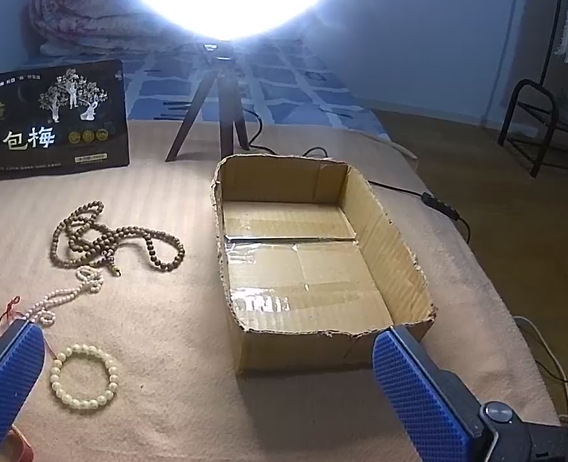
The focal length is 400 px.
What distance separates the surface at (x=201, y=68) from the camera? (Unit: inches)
Roughly 40.3in from the viewpoint.
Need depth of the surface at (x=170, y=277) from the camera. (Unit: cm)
38.1cm, roughly.
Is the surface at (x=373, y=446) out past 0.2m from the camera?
Yes.
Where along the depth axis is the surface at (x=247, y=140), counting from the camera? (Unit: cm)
62.7cm.
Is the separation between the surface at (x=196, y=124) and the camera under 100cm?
Yes.
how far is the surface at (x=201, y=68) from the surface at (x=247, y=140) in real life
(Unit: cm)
Around 52.8cm, point to point.
